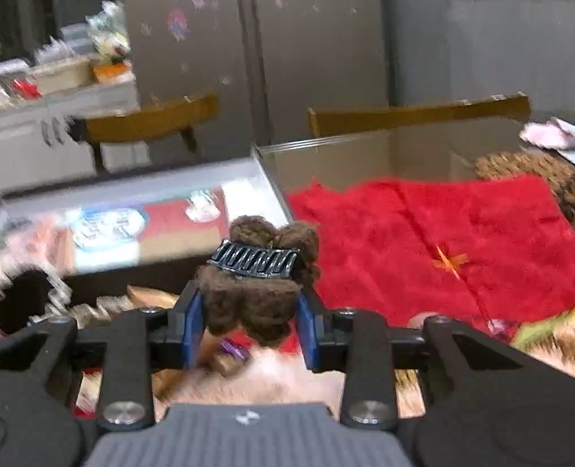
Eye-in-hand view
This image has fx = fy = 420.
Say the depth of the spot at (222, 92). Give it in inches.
About 54.8 inches.
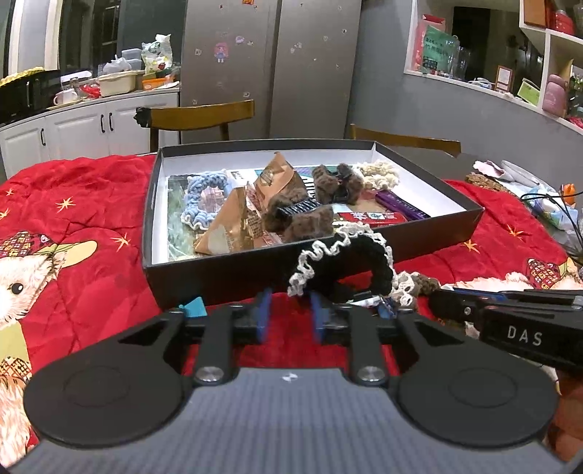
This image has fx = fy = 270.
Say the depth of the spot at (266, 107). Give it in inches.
About 50.6 inches.
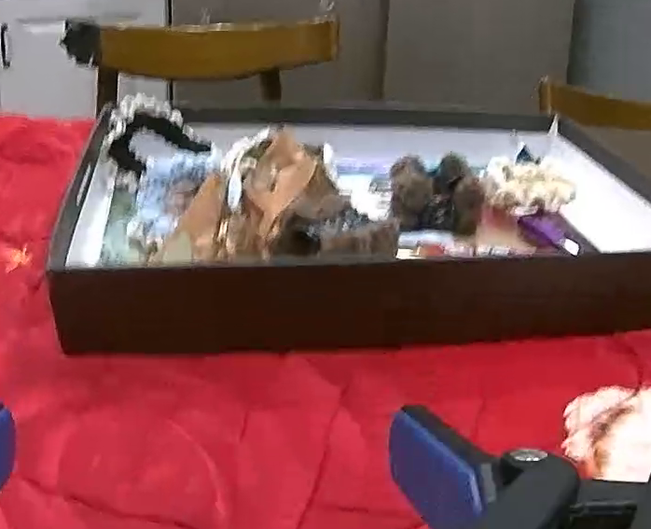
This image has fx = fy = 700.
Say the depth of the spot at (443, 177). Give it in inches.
About 14.6 inches.
